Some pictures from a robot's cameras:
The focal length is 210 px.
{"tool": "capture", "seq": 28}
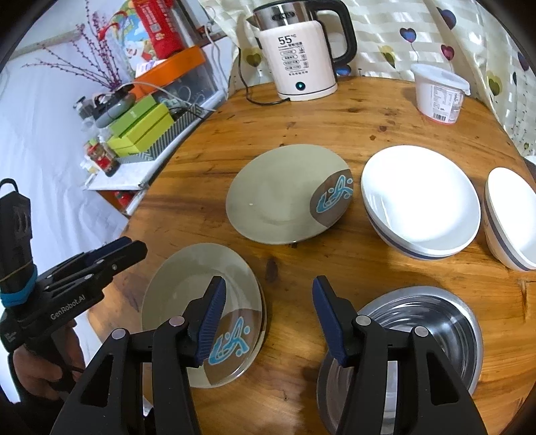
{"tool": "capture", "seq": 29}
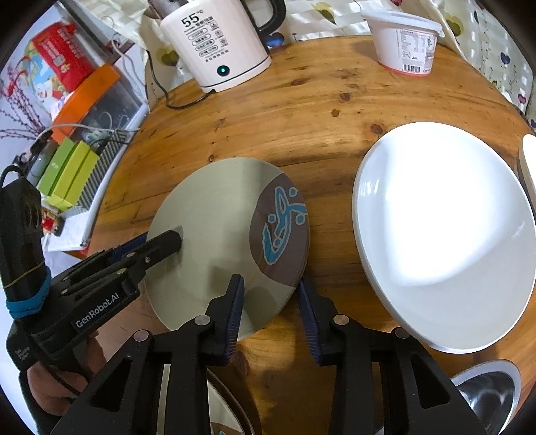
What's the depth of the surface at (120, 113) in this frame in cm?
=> approximately 42.6 cm
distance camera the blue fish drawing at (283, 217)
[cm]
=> approximately 13.2 cm
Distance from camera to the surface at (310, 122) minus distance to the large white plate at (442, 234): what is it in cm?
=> approximately 10.4 cm
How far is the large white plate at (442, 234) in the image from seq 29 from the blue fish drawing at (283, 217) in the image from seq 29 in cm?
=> approximately 9.8 cm
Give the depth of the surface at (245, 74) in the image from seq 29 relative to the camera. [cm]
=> approximately 26.5 cm
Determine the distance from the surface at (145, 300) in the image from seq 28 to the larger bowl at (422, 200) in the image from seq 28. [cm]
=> approximately 30.8 cm
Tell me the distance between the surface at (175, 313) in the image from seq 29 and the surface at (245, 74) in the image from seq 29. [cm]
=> approximately 34.0 cm
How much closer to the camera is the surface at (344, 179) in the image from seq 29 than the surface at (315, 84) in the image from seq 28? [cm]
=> 19.3 cm
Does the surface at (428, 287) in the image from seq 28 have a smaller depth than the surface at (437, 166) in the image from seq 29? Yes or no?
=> no
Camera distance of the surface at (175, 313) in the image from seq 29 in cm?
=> approximately 13.5 cm
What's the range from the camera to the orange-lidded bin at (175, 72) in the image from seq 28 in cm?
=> approximately 43.8 cm
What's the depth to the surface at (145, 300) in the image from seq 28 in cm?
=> approximately 19.9 cm
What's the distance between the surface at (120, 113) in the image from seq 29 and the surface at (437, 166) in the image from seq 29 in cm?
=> approximately 70.1 cm
